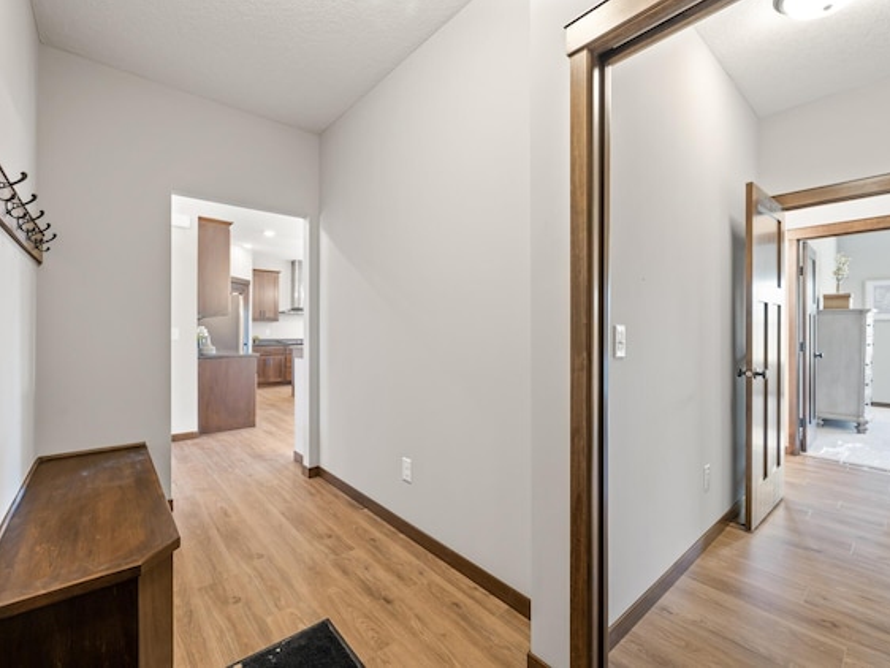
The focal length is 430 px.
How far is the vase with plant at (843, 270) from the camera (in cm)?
419.5
